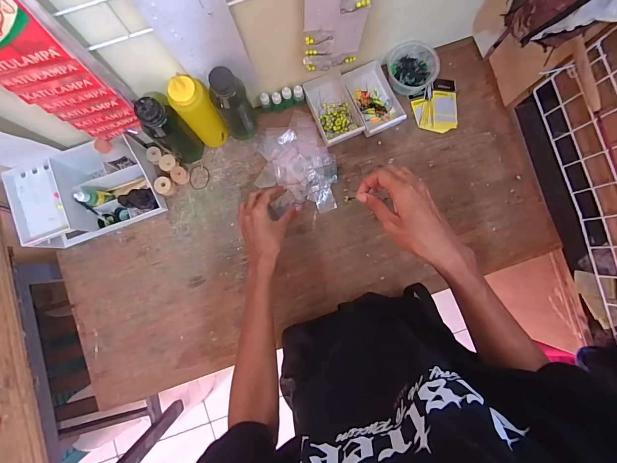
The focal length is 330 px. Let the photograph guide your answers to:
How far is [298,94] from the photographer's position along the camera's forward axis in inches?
26.11

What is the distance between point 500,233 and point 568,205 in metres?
0.173

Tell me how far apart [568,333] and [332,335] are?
0.685 m

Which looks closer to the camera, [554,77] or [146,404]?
[554,77]

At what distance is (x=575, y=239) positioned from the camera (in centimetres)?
70.3

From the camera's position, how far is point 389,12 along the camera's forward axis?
53.6cm

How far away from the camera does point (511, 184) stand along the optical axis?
684mm

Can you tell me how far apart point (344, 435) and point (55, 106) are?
22.03 inches

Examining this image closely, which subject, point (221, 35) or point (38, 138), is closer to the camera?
point (221, 35)

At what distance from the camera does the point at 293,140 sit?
68.2 centimetres

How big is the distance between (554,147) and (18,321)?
3.588 feet

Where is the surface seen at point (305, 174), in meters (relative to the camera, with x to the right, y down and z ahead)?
(-0.008, -0.118, 0.676)

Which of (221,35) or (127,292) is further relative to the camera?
(127,292)

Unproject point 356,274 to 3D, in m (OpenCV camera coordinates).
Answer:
(0.099, 0.090, 0.676)

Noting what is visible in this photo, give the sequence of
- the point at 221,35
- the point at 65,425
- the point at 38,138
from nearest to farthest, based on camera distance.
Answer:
1. the point at 221,35
2. the point at 38,138
3. the point at 65,425

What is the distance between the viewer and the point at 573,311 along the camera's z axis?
0.767 metres

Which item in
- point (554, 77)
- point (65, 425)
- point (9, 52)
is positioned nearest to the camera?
point (9, 52)

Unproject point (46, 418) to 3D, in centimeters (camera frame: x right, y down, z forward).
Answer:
(-49.0, 35.0, 61.2)

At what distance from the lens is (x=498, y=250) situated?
676 mm

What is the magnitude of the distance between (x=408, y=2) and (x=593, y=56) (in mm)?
329

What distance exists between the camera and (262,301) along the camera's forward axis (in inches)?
19.98

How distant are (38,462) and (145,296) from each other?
12.19 inches

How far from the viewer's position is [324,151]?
689 mm
